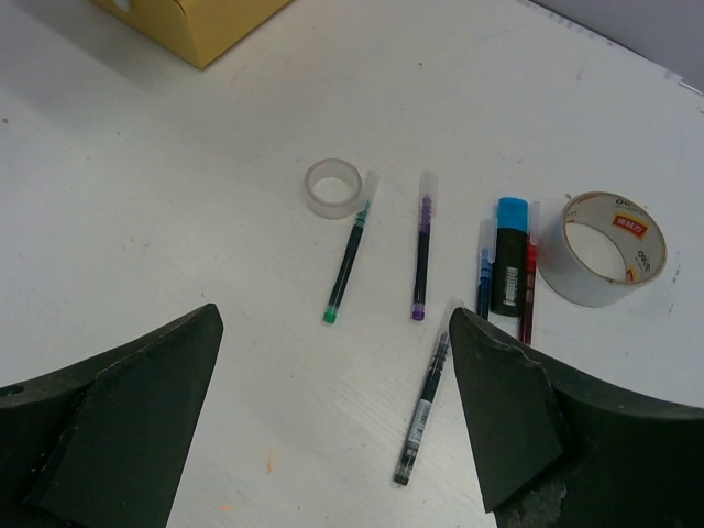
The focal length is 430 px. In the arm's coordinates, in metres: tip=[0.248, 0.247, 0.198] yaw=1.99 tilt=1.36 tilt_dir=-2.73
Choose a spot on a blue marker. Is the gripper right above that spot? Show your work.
Blue marker: pixel (487, 231)
Going straight down, the gripper lands at: (332, 407)
Gap right in the picture ≈ 0.132 m
Gap up in the picture ≈ 0.150 m
Picture right, in the arm's axes = (cos(yaw), sin(yaw)) = (cos(1.99), sin(1.99)) = (-0.407, 0.913)
Picture up, in the arm's axes = (-sin(yaw), cos(yaw)) = (-0.913, -0.407)
Move = gap right × picture right + gap up × picture up = 0.132 × (-0.407, 0.913) + 0.150 × (-0.913, -0.407) = (-0.191, 0.059) m
New position = tip + move = (0.248, 0.247) + (-0.191, 0.059) = (0.057, 0.306) m
Length of the move = √((-0.191)² + 0.059²) = 0.200 m
Lined up (within 0.02 m)? 0.200 ≥ 0.02, so no
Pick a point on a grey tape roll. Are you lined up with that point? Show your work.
Grey tape roll: pixel (607, 213)
Going straight down, the gripper lands at: (332, 407)
Gap right in the picture ≈ 0.230 m
Gap up in the picture ≈ 0.158 m
Picture right, in the arm's axes = (cos(yaw), sin(yaw)) = (cos(1.99), sin(1.99)) = (-0.407, 0.913)
Picture up, in the arm's axes = (-sin(yaw), cos(yaw)) = (-0.913, -0.407)
Move = gap right × picture right + gap up × picture up = 0.230 × (-0.407, 0.913) + 0.158 × (-0.913, -0.407) = (-0.238, 0.146) m
New position = tip + move = (0.248, 0.247) + (-0.238, 0.146) = (0.010, 0.393) m
Length of the move = √((-0.238)² + 0.146²) = 0.279 m
Lined up (within 0.02 m)? 0.279 ≥ 0.02, so no
